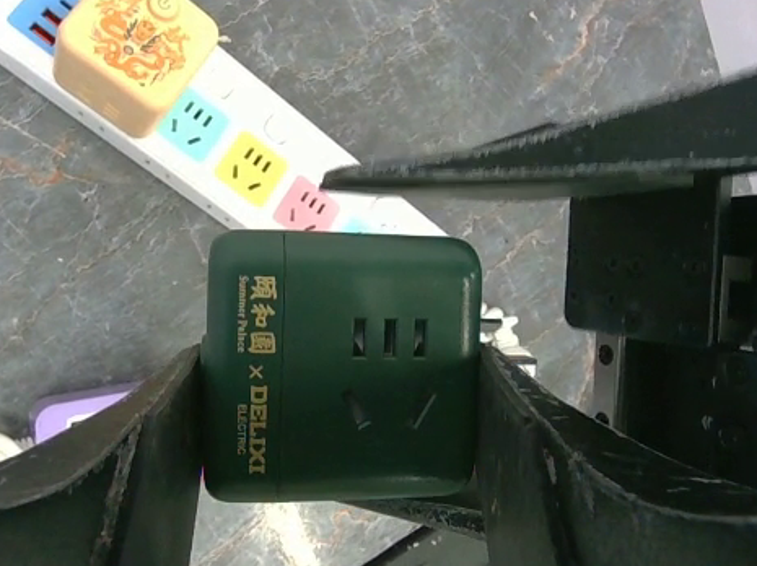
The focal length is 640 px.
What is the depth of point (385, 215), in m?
0.410
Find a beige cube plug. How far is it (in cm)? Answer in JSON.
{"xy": [134, 43], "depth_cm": 28.6}
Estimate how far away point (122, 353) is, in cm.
36.1
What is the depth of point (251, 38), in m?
0.406
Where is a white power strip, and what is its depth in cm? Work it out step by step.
Location: (235, 148)
Endpoints: (155, 175), (243, 69)
Size in the image = sqrt((243 - 155)^2 + (175 - 69)^2) = 138 px
Real size: about 8.0 cm
Depth = focal length * real size / size in the image = 640 * 8.0 / 138 = 37.1 cm
